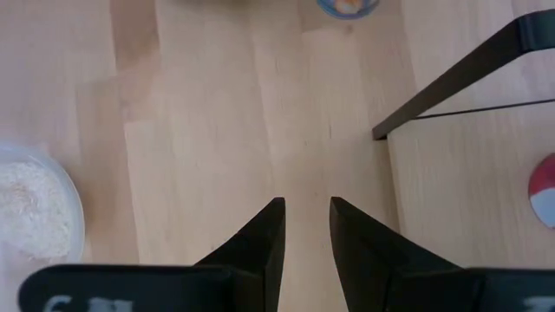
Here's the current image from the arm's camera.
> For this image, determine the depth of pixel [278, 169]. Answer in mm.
261
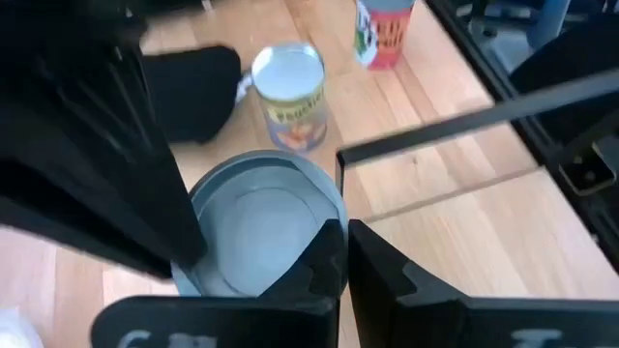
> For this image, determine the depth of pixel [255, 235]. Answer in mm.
119
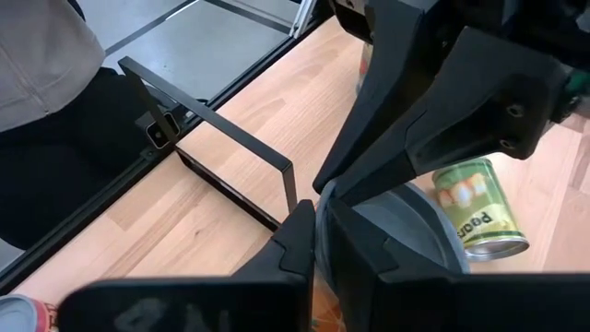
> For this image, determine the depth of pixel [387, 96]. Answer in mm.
108
